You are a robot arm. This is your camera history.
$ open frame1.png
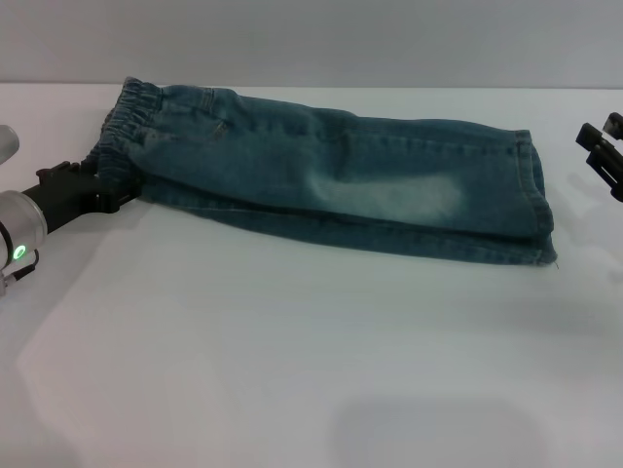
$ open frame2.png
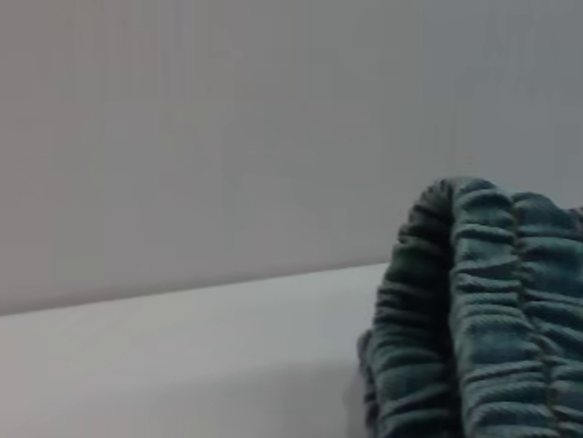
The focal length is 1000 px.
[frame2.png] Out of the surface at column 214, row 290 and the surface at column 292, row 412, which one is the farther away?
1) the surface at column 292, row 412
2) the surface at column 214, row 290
2
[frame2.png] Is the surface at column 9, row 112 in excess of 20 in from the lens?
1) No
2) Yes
1
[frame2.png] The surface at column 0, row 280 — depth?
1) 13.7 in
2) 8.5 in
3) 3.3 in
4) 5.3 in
1
